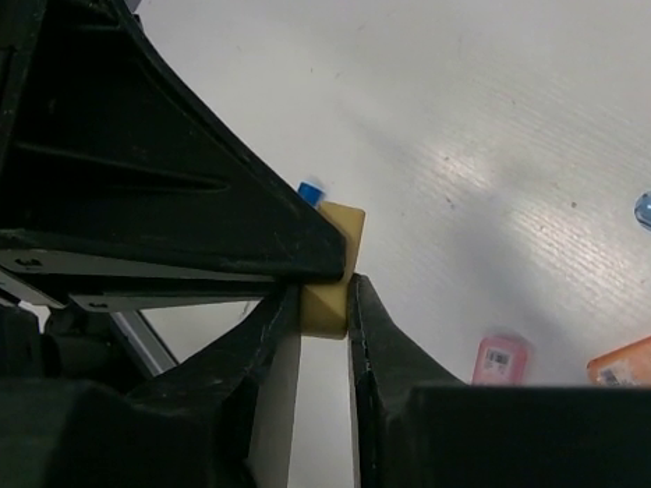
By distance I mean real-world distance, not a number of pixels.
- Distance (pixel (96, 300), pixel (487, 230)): 0.25m.
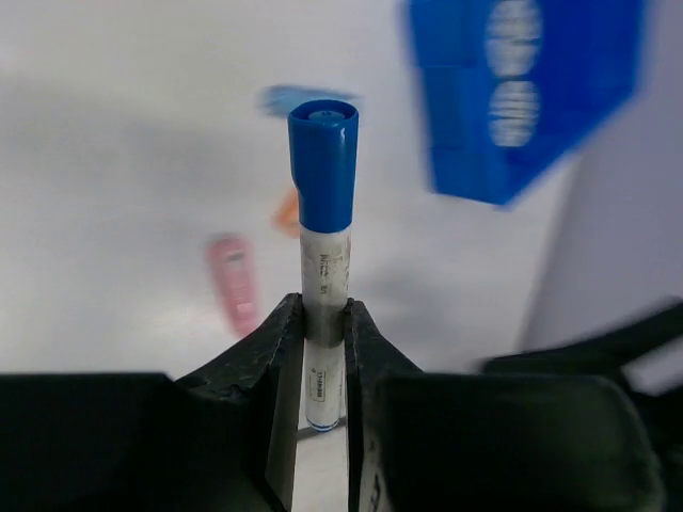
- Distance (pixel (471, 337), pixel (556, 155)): 0.30m.
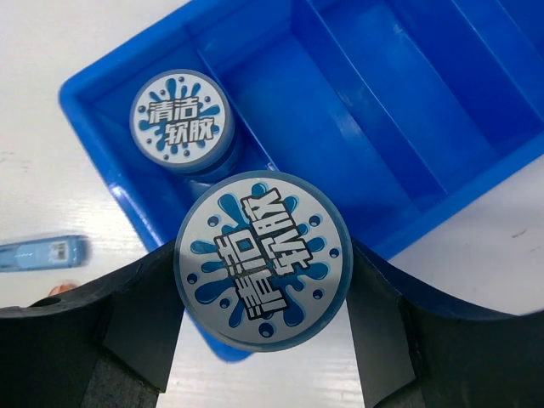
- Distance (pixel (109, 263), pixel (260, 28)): 0.22m.
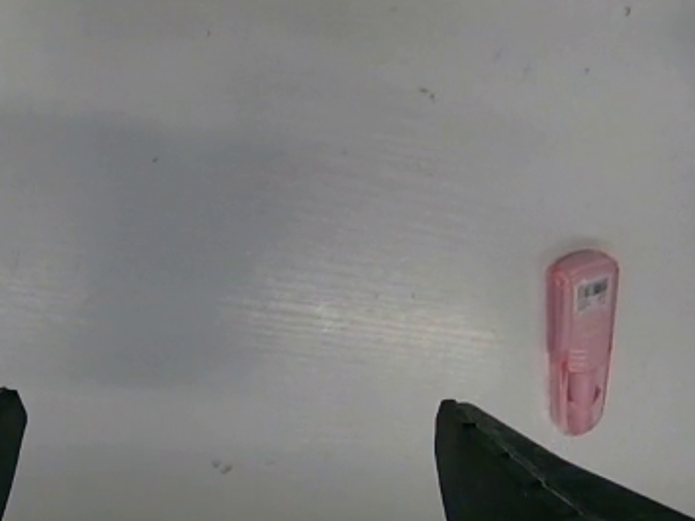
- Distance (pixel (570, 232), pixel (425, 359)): 0.07m.
